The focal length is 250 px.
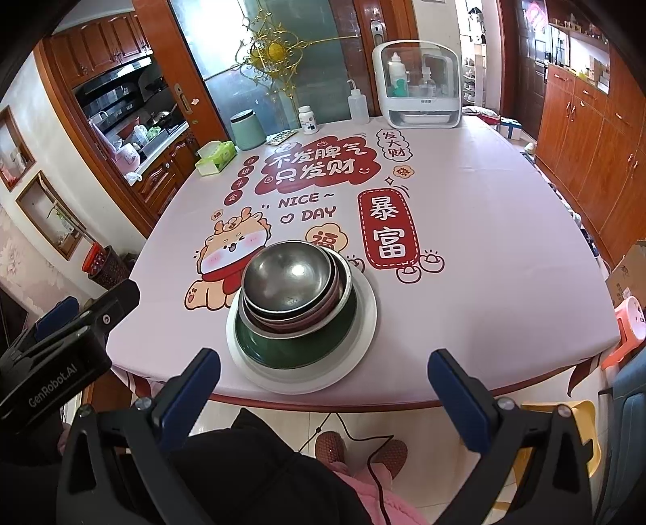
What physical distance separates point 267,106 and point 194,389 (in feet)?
3.221

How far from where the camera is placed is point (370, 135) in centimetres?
65.2

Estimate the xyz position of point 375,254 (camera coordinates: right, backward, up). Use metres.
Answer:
(0.085, -0.399, 0.039)

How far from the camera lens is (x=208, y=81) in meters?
0.631

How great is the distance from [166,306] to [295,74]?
0.836m

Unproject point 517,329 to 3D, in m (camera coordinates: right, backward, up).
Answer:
(0.279, -0.270, -0.074)

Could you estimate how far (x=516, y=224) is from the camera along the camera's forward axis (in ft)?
1.195

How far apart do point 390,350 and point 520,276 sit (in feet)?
0.830

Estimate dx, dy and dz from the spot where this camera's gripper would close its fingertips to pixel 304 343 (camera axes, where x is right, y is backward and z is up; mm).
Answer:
(-24, -146, -38)

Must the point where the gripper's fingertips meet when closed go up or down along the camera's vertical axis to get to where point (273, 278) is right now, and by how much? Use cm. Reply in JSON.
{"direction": "up", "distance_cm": 3.6}

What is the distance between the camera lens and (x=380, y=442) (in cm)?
80.7

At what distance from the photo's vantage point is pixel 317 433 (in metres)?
0.877

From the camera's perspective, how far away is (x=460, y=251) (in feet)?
1.194

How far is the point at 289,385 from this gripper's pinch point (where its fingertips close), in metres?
0.193

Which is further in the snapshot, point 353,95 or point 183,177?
point 183,177

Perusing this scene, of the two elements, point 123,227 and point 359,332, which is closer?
point 359,332

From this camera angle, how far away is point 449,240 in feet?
1.250

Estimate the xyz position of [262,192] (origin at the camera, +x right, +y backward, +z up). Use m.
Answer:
(-0.154, -0.579, 0.214)

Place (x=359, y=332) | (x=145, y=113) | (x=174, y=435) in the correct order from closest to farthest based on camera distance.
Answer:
(x=174, y=435) → (x=359, y=332) → (x=145, y=113)

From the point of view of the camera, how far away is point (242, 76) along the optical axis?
641 millimetres

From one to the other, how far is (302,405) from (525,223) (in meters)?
0.518

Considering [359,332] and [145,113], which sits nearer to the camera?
[359,332]

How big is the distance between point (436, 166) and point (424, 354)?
44.3 cm

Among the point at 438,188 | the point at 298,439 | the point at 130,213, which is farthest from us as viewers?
the point at 130,213

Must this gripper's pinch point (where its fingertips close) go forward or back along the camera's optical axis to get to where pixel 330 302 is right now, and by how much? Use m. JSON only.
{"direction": "forward", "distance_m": 0.143}

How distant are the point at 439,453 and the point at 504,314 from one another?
79.8 cm

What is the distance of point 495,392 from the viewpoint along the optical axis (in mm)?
248
